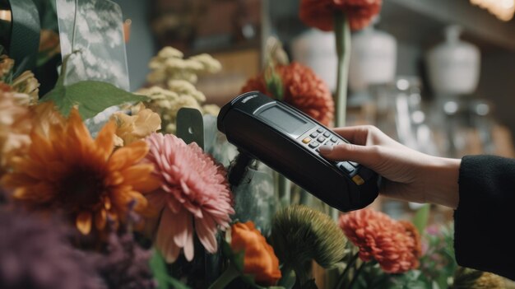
At full length, the green leaf @ (89, 97) measures close to 96 mm.
Straight-line distance, the card payment terminal @ (296, 149) to the green leaf @ (89, 97): 208 mm.
The camera is separated from the card payment terminal by 748 mm.
Looking through the camera, the green leaf @ (89, 97) is about 687 mm away.
The estimated length of the card payment terminal is 176 mm.
